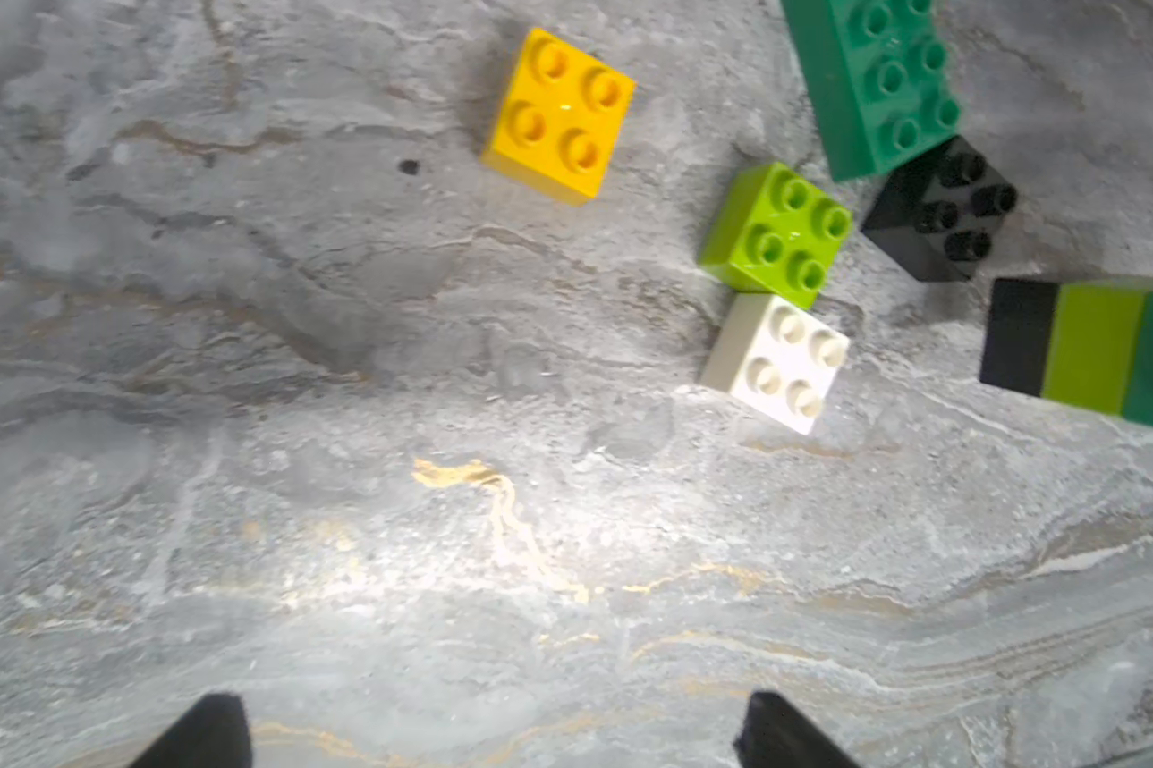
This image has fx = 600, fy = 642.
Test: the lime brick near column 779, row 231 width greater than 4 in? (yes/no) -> No.
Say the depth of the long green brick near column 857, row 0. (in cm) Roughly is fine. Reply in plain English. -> Seen from the camera, the long green brick near column 857, row 0 lies at a depth of 18 cm.
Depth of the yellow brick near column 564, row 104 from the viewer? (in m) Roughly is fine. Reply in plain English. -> The distance between the lens and the yellow brick near column 564, row 104 is 0.16 m.
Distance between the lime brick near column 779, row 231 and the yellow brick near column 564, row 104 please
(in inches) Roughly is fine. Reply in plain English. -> The segment joining the lime brick near column 779, row 231 and the yellow brick near column 564, row 104 has a length of 3 in.
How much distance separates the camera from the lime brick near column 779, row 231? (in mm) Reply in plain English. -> From where the picture was taken, the lime brick near column 779, row 231 is about 179 mm away.
